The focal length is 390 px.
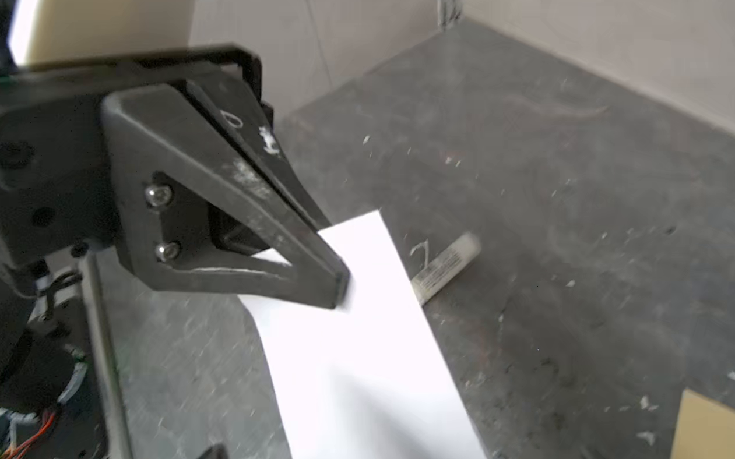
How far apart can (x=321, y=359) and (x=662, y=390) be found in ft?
1.00

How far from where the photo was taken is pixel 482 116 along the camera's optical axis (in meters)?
0.55

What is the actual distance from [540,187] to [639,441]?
26.2 centimetres

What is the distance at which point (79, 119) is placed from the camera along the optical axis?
0.380 feet

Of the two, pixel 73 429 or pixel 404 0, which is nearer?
pixel 73 429

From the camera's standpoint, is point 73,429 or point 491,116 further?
point 491,116

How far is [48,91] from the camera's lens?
0.367 feet

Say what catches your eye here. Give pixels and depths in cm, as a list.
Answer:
- white letter [372, 385]: 13.3 cm

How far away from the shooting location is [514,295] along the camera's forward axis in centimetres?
37.1

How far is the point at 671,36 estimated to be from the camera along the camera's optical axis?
0.47 m

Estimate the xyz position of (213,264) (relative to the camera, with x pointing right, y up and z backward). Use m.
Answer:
(-0.052, -0.012, -0.141)

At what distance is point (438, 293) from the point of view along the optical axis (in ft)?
1.28

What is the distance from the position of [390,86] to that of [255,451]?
517 mm

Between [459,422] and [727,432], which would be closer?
[459,422]

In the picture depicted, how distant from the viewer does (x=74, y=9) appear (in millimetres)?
119

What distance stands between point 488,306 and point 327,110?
0.41 meters

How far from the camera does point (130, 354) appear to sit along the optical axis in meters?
0.43

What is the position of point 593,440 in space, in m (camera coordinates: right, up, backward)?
(0.175, -0.153, -0.284)
